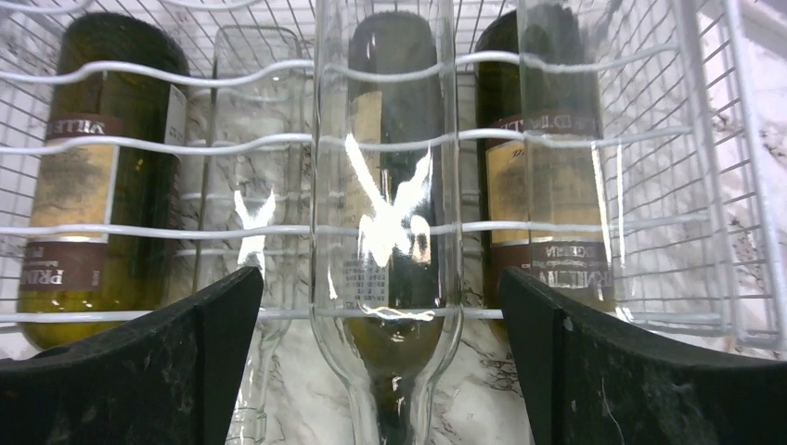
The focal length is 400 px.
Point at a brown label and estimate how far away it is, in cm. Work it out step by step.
Pixel: (64, 264)
Opposite edges: (63, 242), (63, 290)
Size in the image = 290 − 242 = 48 px
Actual size ≈ 2.6 cm
Distance = focal length × actual size ÷ size in the image = 400 × 2.6 ÷ 48 = 21.7 cm
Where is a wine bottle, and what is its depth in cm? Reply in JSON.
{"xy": [394, 107], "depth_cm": 21.0}
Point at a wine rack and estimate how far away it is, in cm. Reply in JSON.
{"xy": [660, 28], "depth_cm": 18.8}
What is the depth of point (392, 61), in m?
0.22
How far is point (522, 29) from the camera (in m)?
0.20
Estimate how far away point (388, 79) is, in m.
0.21
